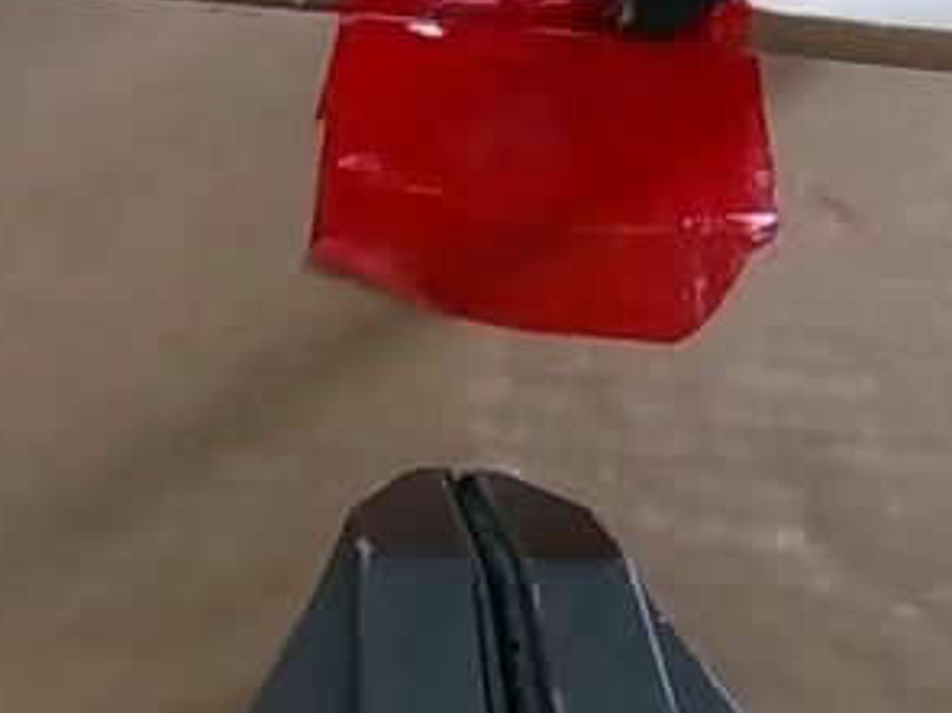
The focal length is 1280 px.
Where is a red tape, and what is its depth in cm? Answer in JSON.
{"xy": [540, 169], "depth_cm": 12.7}
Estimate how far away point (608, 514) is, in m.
0.106
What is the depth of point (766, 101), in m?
0.132
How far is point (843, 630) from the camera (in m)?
0.100
